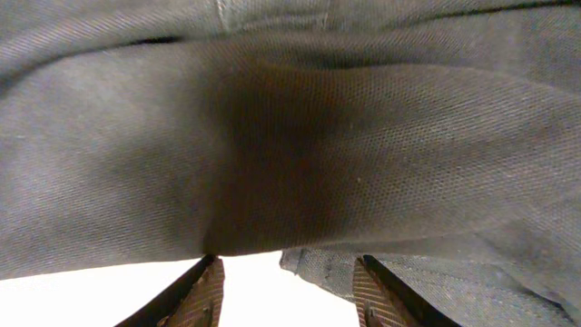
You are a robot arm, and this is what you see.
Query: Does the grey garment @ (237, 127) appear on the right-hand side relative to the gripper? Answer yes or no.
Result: no
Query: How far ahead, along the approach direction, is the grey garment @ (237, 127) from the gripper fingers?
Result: 1.3cm
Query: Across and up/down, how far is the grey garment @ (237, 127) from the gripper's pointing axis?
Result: left by 1.5cm / up by 4.4cm
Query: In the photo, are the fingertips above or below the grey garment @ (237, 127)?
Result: below
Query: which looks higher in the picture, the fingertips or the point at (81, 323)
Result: the fingertips
